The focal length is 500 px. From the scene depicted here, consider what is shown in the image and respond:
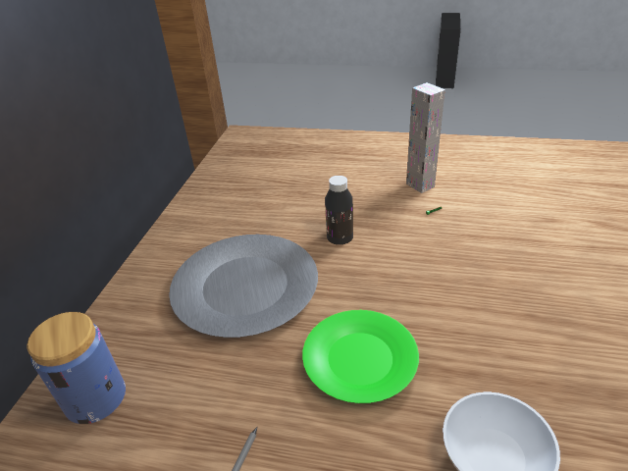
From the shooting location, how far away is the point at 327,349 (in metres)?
0.682

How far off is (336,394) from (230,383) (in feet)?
0.471

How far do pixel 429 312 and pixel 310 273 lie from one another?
0.635 ft

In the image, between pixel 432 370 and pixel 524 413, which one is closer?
pixel 524 413

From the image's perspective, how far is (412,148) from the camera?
948 millimetres

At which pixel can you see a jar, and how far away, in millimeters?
[77, 367], 558 millimeters

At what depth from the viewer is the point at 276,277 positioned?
0.807m

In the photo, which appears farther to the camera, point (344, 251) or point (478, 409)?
point (344, 251)

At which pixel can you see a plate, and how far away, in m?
(360, 356), 0.672 m

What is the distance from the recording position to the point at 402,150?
1119 mm

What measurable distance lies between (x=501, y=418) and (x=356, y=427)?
169 millimetres

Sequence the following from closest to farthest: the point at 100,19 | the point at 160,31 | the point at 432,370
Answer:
1. the point at 432,370
2. the point at 100,19
3. the point at 160,31

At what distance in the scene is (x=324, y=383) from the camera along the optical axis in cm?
63.1

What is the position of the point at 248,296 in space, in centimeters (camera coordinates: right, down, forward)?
(-10.1, 9.5, 77.5)

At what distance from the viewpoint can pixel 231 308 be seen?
757 mm

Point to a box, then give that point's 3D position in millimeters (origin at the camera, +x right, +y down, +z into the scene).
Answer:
(424, 136), at (201, -180, 908)

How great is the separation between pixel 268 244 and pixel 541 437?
1.636ft

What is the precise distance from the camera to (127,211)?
1.095 m

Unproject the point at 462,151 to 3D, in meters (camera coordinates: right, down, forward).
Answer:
(0.328, -0.185, 1.099)

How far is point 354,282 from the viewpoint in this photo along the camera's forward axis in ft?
2.601
